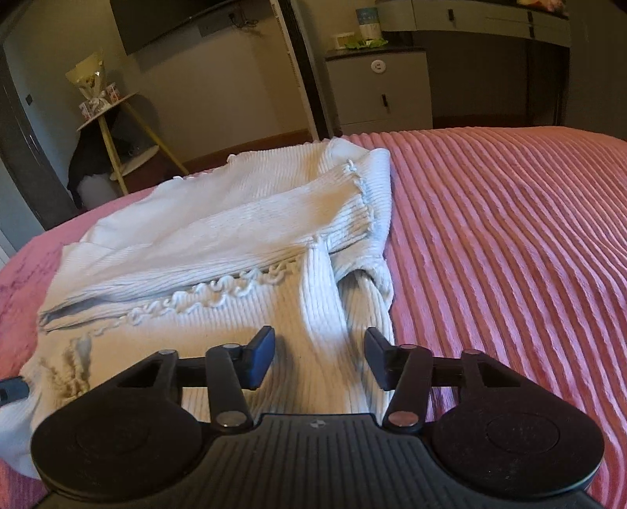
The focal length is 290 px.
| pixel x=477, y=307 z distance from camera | 16.1 cm |
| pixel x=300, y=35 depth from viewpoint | 95.6 cm |
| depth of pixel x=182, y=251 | 22.9 cm |
